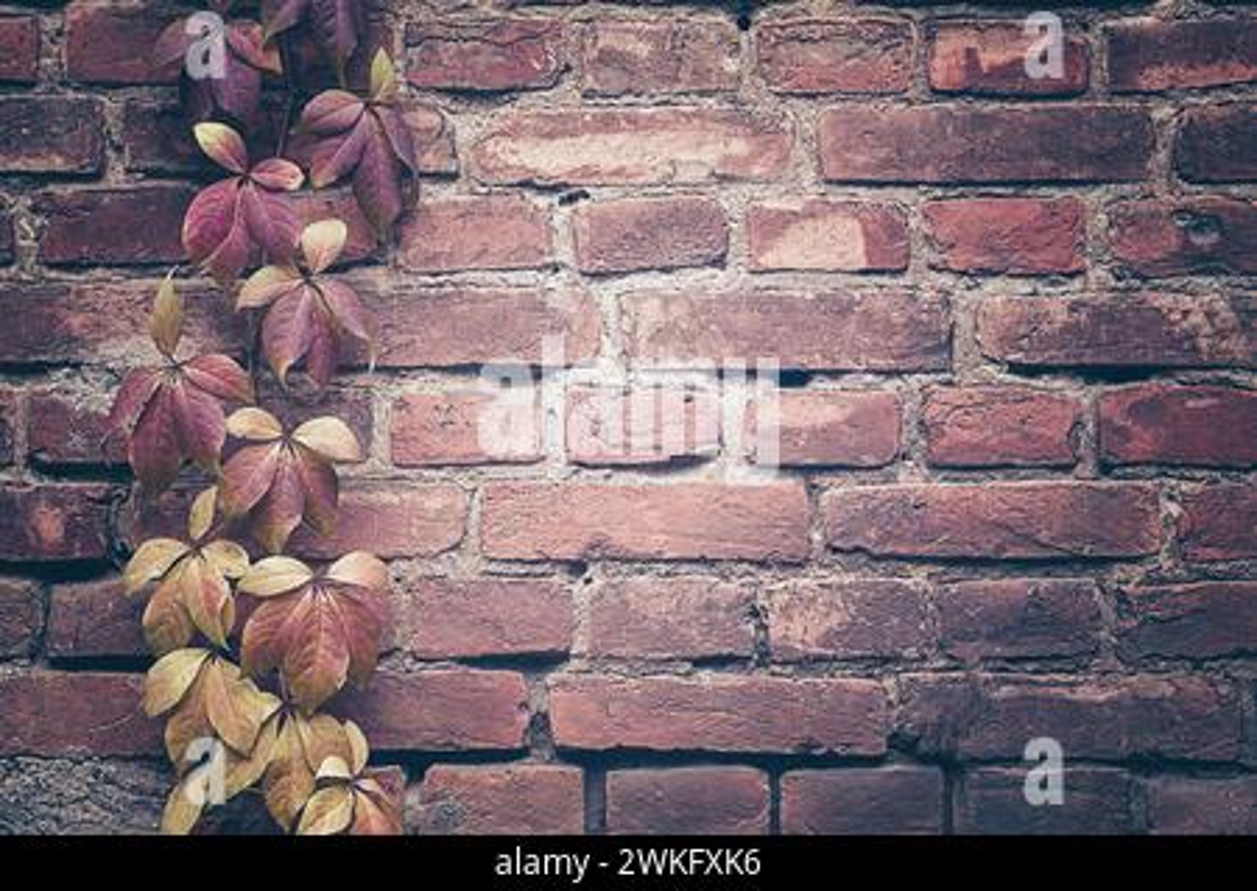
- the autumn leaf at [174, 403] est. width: 9.1 centimeters
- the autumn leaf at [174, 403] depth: 113.0 centimeters
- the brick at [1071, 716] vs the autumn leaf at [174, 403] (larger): the brick
